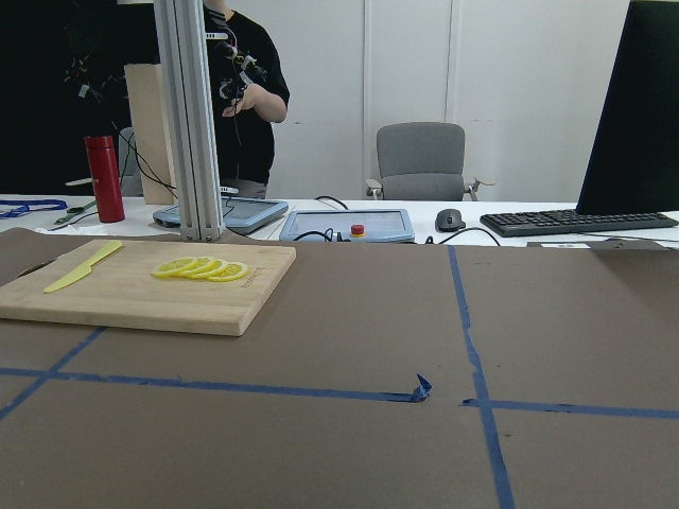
In the depth comparison of point <358, 389> and point <410, 66>, the closer one is point <358, 389>.
The depth of point <140, 339> is 51.4 centimeters.
Point <365, 337> sits 51.3 centimeters from the camera.
Along the camera's viewing axis, point <437, 33> is 240.4 centimeters out.
Seen from the camera, point <131, 51> lies at a depth of 133.1 centimeters.
From the lens, point <263, 234> is about 117.1 centimeters away.
